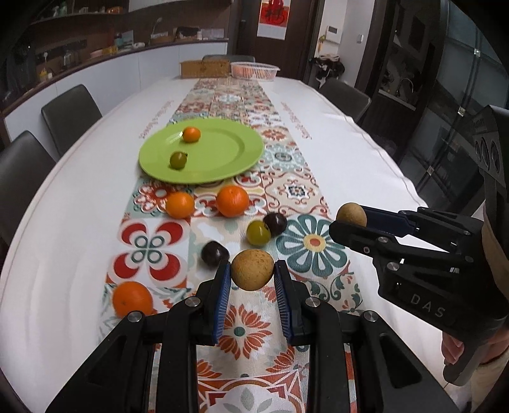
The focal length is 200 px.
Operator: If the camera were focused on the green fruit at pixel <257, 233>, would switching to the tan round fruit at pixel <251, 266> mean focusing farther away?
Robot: no
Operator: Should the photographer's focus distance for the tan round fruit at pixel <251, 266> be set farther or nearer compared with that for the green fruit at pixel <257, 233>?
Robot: nearer
